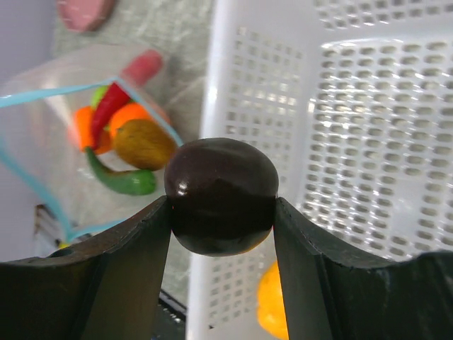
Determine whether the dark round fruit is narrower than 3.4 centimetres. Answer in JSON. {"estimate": false}
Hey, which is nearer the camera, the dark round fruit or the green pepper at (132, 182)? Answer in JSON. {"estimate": "dark round fruit"}
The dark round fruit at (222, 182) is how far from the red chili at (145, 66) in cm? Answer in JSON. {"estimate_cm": 27.8}
